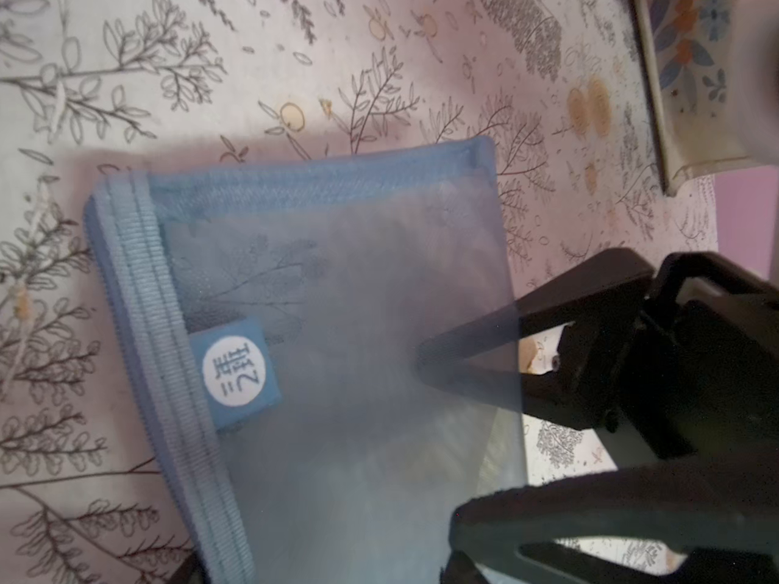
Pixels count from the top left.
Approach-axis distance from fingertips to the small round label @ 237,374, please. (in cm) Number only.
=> 2.6
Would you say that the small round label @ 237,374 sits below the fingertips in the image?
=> no
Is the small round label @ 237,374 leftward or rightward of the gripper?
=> left
